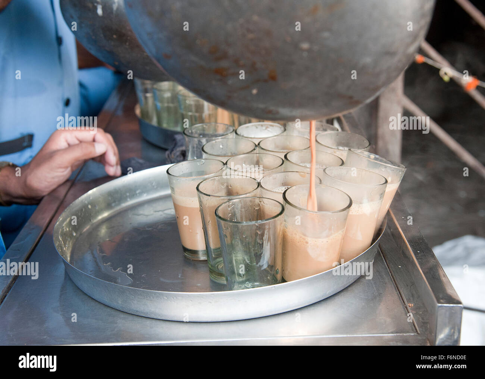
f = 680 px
Query: Check whether the width of the glass cup at [207, 212] is under 3.4 cm.
Result: No
Query: I'm curious how long the glass cup at [207, 212] is.
Result: 10.0 cm
Query: How much distance separates the camera from the glass cup at [207, 212]?
Result: 66.3 cm
Query: How far do you reckon the milky tea in glass at [190, 202] is from the glass cup at [207, 212]?
Result: 4.1 cm
